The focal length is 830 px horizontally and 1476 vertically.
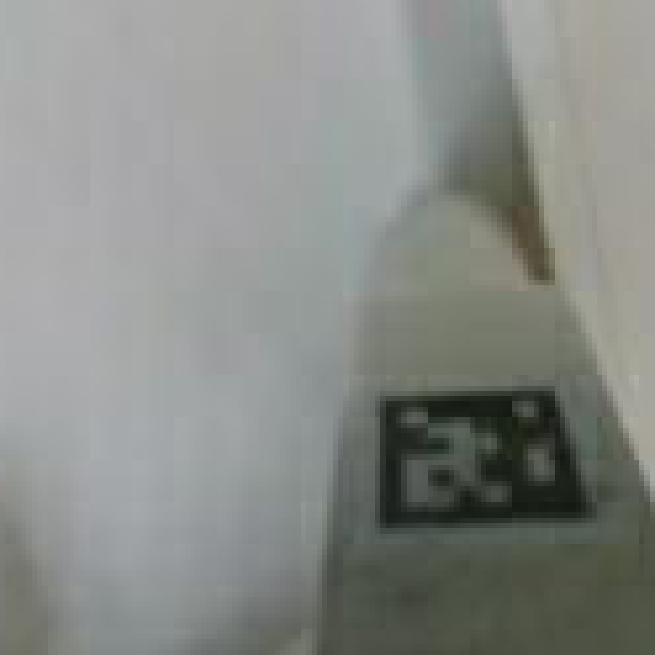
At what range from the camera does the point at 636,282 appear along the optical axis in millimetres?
118

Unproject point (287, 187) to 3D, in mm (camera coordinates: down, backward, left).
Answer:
(-14, -147, 7)

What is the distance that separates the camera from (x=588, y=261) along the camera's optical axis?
0.118 meters

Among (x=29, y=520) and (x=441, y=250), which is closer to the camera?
(x=441, y=250)

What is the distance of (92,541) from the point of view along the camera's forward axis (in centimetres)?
16.1

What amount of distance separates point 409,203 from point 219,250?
0.110ft

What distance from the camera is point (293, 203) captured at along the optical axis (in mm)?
147

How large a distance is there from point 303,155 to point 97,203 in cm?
3.6

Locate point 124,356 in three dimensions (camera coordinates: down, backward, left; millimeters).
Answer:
(3, -154, 36)

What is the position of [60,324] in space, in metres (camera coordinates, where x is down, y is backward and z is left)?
(0.000, -0.155, 0.046)

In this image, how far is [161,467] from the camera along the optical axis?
0.157m

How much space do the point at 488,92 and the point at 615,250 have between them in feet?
0.103

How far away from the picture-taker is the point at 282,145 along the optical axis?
0.145 meters

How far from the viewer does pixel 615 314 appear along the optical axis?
0.119 m

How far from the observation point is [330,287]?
0.148 metres

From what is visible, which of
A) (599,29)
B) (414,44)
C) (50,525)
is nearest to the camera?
(599,29)

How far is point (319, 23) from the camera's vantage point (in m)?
0.142

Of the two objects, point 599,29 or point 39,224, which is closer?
point 599,29

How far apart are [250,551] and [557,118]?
75 mm

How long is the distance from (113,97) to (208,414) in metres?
0.035

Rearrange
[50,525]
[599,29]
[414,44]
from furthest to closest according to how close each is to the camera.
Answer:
[50,525], [414,44], [599,29]

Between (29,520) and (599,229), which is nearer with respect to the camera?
(599,229)

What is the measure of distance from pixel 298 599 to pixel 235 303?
0.034m
